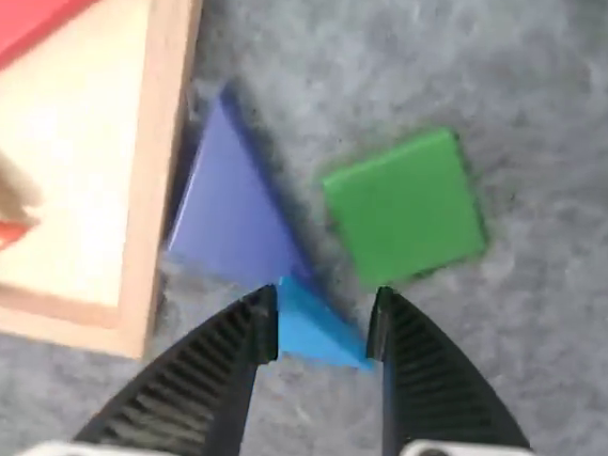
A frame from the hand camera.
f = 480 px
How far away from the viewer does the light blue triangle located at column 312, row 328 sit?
14 cm
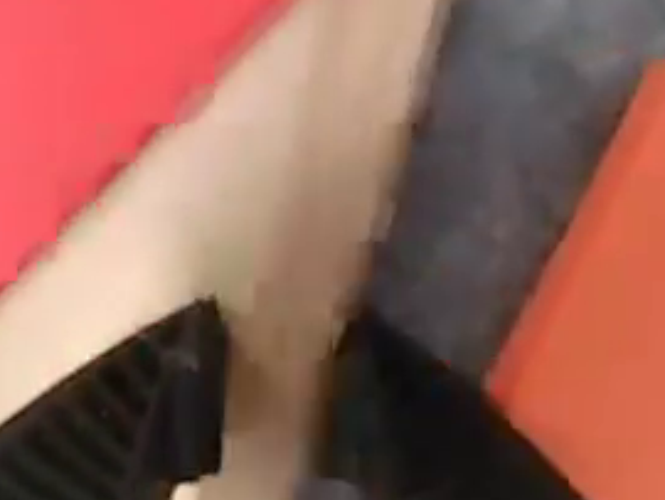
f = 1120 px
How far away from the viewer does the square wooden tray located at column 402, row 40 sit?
11 cm
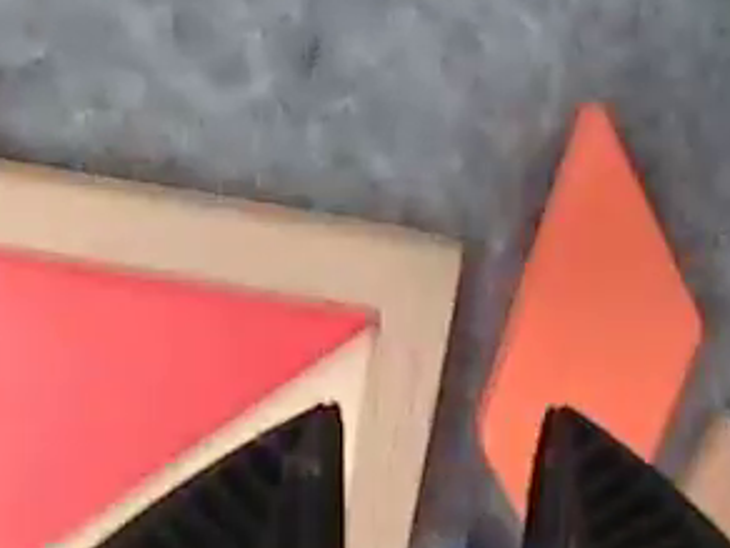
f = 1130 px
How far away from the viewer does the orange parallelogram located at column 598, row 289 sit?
16 cm
